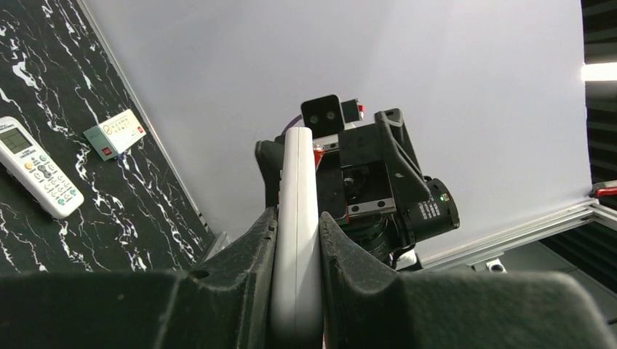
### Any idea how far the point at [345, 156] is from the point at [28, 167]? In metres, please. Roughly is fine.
0.37 metres

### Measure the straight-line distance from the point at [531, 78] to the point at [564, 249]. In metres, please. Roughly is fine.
3.40 metres

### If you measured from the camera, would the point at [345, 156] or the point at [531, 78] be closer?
the point at [345, 156]

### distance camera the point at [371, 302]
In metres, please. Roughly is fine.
0.05 metres

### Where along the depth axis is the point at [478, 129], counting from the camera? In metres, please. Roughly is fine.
0.74 metres

